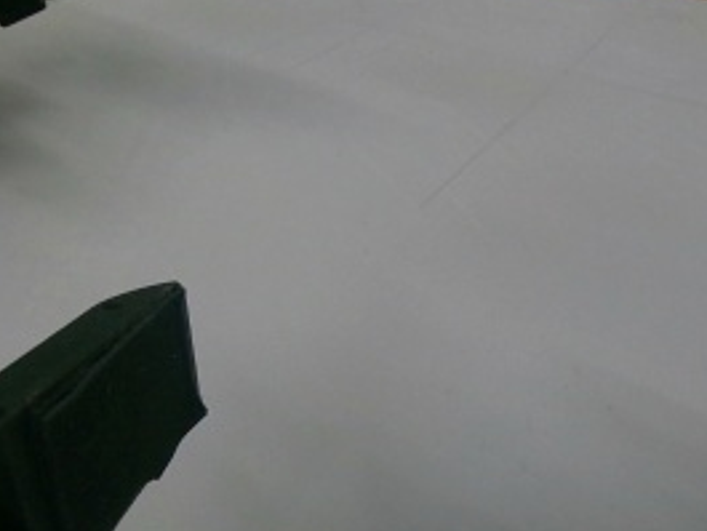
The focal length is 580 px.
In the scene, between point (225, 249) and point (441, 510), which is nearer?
point (441, 510)

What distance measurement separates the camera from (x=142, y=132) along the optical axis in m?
0.26

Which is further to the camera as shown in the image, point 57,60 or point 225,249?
point 57,60

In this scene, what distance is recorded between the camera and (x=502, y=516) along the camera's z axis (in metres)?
0.12

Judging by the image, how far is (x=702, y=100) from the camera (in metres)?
0.25

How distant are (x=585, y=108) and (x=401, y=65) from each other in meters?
0.10

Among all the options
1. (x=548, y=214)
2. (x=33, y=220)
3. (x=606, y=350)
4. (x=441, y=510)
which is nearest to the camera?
(x=441, y=510)

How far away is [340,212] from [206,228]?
0.150 ft

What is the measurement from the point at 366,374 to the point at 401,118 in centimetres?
13.8

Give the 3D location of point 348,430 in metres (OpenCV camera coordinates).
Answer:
(-0.001, 0.041, 0.142)

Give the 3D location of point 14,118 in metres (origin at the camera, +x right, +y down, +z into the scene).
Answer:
(-0.148, -0.064, 0.278)

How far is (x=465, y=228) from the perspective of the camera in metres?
0.20

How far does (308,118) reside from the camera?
26.0 centimetres

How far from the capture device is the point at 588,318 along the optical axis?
0.16 meters

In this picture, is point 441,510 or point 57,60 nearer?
point 441,510

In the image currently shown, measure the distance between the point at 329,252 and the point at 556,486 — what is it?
102 millimetres

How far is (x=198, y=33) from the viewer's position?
0.34 metres

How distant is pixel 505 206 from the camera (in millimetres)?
203

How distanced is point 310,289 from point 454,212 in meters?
0.06

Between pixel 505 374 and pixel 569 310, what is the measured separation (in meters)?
0.03

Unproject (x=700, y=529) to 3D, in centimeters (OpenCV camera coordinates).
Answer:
(7.4, 5.7, 11.4)

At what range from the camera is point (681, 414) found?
0.442 ft

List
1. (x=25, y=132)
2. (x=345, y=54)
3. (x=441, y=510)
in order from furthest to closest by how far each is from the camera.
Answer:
(x=345, y=54) > (x=25, y=132) > (x=441, y=510)
